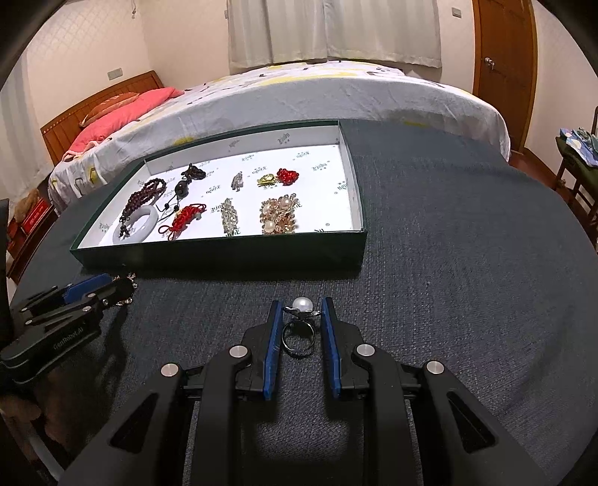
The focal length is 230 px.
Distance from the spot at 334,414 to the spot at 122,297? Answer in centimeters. ~18 cm
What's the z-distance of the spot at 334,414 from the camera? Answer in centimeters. ~9 cm
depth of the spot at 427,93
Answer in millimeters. ~349 mm
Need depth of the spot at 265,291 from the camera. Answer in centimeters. ~15 cm
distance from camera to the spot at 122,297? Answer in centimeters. ~15 cm
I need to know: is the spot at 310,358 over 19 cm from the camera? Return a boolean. false
